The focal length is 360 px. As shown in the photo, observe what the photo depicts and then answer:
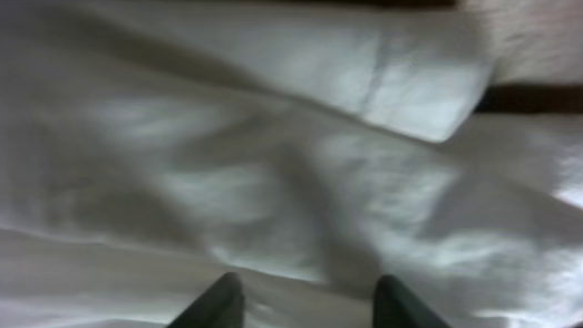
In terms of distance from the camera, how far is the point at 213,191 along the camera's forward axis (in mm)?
97

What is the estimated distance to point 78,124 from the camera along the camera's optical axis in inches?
3.34

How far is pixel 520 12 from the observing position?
7.9cm

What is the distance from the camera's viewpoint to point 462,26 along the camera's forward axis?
76 millimetres

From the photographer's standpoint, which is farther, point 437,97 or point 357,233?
point 357,233

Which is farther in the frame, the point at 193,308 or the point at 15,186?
the point at 15,186

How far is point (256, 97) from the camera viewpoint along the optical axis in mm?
84

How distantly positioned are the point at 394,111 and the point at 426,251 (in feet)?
0.154

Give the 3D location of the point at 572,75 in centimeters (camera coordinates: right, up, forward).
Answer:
(7.5, 2.4, 9.2)

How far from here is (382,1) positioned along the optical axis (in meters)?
0.076

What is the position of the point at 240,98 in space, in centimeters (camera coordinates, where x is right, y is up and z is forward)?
(-1.2, 1.5, 8.3)

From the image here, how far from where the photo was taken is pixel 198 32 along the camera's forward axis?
7.4 cm

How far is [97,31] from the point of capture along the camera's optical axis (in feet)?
0.246

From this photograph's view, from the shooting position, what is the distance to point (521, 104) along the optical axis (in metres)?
0.098

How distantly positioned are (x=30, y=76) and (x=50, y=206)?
36 mm

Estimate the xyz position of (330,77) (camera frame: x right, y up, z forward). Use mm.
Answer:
(9, 19, 79)

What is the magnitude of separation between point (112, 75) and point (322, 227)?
6.5 centimetres

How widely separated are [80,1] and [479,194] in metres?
0.106

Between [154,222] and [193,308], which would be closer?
[193,308]

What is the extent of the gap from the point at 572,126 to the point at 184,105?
0.103 meters

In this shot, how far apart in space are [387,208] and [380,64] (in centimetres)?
4.1
